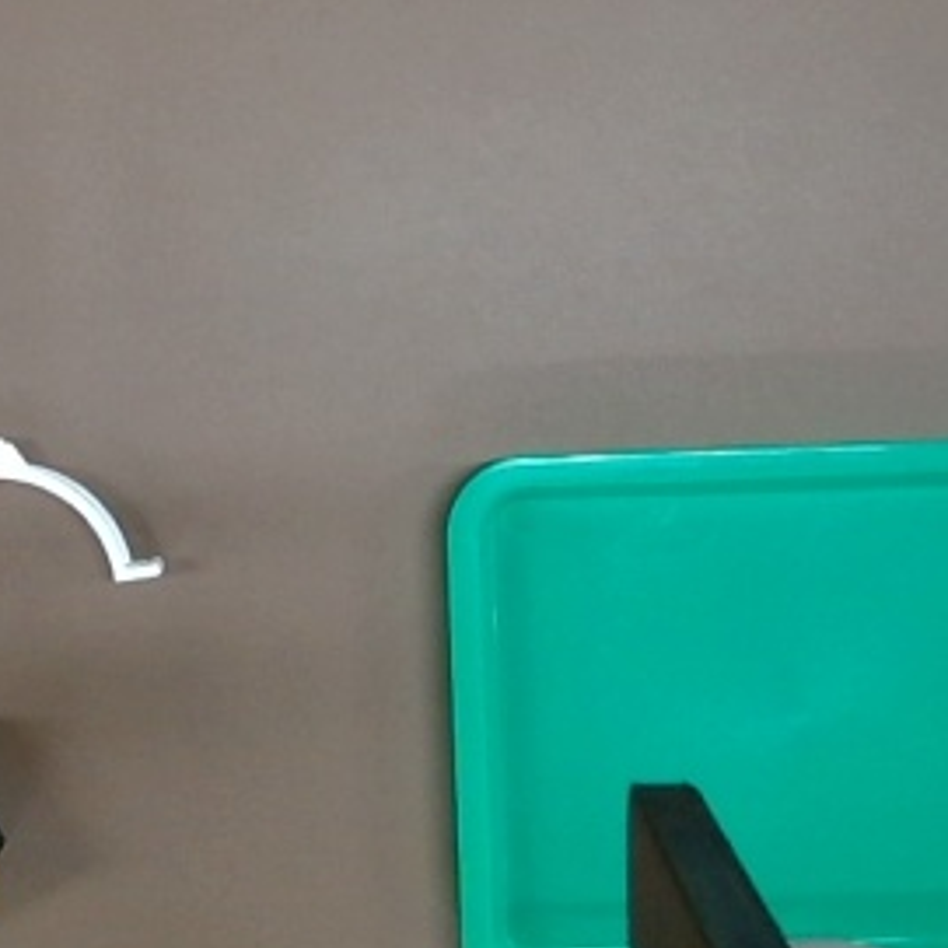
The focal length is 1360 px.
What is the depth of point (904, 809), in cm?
63.9
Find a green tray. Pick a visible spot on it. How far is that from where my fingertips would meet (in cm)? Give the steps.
Where the fingertips would meet: pixel (230, 813), depth ≈ 16.4 cm
Green tray: pixel (907, 648), depth ≈ 64.0 cm
Forward = object depth - fingertip depth = 64.0 - 16.4 = 47.6 cm
Right of the fingertips ≈ 29.0 cm
Down from the fingertips ≈ 9.6 cm
Total distance = √(forward² + right² + down²) = √(47.6² + 29.0² + 9.6²) = 56.6 cm
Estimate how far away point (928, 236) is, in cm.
64.3
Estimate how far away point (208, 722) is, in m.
0.647
